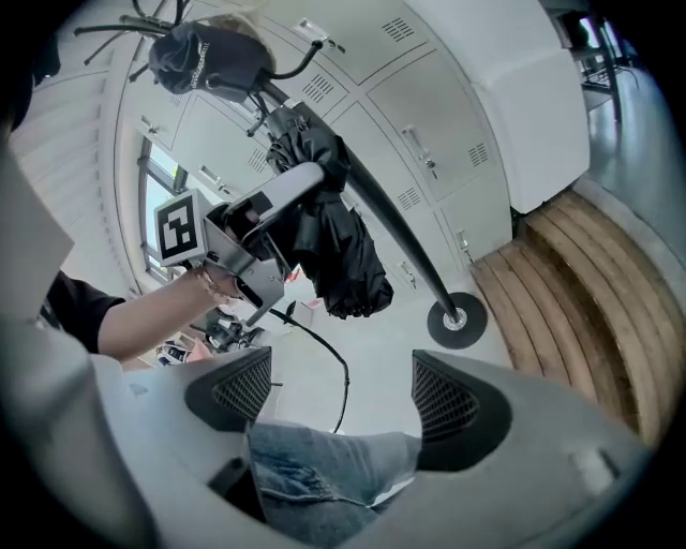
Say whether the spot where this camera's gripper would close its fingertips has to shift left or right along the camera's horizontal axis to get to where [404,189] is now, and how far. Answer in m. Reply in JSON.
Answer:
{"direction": "right", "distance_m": 0.223}

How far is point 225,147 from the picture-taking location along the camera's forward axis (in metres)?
0.40

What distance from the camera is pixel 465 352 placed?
0.57 meters

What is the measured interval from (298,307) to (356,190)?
125.5 centimetres

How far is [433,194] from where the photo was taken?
48.5 centimetres

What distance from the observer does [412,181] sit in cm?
46.6

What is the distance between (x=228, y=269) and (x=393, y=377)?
2.921 feet

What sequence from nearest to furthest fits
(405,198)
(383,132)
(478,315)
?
(383,132), (405,198), (478,315)

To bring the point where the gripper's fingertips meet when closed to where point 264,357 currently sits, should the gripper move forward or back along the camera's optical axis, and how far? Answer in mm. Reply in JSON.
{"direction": "back", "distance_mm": 30}

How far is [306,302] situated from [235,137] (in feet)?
4.05

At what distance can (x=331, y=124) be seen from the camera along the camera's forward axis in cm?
36.8

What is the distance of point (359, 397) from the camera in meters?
0.76

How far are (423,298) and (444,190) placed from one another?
1.946 ft

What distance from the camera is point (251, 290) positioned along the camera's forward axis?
15.8 cm

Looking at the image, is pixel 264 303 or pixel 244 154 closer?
pixel 264 303

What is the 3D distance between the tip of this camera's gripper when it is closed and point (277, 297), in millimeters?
87

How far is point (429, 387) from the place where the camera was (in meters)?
0.06

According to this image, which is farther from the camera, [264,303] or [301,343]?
[301,343]

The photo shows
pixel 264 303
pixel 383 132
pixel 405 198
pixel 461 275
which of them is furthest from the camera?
pixel 461 275

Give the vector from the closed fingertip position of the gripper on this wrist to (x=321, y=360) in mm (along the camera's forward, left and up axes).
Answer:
(1015, 136, -618)

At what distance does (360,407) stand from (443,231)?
3.170 ft

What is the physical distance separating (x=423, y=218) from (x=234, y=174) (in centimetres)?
71.6

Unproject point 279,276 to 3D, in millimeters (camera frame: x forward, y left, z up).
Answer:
(163, 64, -5)

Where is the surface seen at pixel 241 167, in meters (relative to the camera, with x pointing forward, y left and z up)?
(0.455, 0.342, 0.361)

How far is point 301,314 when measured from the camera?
4.568 ft

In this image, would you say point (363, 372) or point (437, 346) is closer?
point (437, 346)

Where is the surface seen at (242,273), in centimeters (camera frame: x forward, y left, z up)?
(14.6, 9.6, -0.2)
